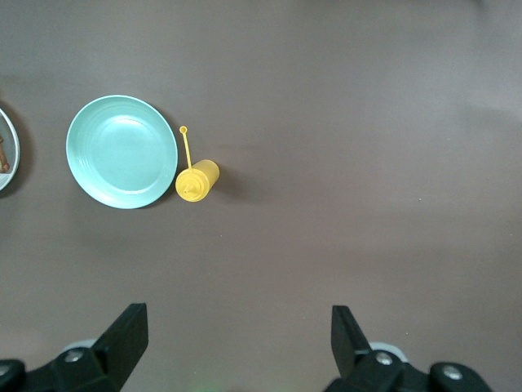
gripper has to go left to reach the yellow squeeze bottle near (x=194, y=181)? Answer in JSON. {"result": true}
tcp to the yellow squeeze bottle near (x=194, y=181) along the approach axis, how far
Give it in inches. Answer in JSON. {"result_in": 10.8}
